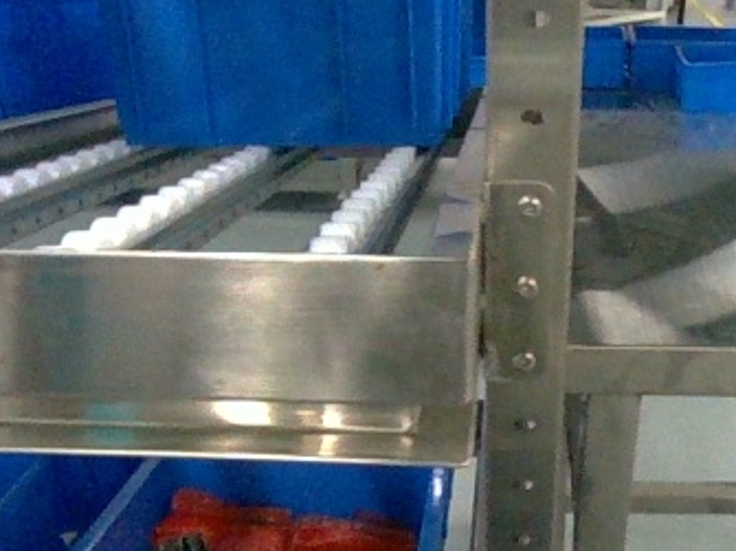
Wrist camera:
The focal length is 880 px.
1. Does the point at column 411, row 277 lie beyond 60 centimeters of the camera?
no
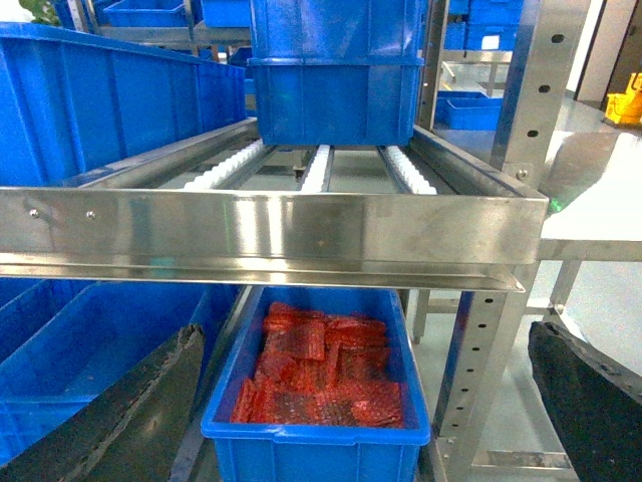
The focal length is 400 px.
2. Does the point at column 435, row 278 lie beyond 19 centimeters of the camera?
yes
